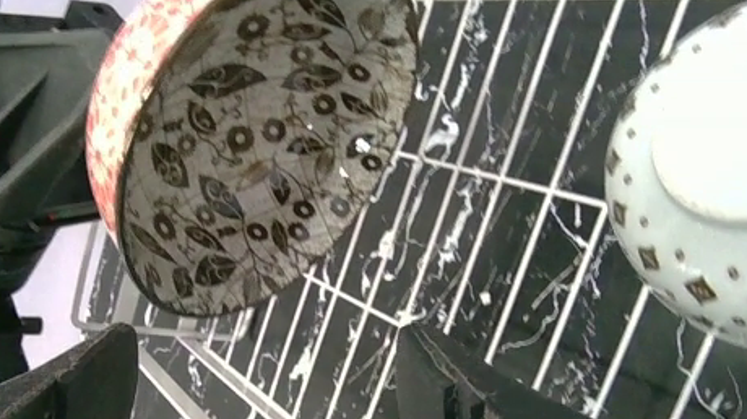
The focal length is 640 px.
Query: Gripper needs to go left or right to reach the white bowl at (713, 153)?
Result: Right.
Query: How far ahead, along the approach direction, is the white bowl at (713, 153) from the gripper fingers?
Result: 1.9 inches.
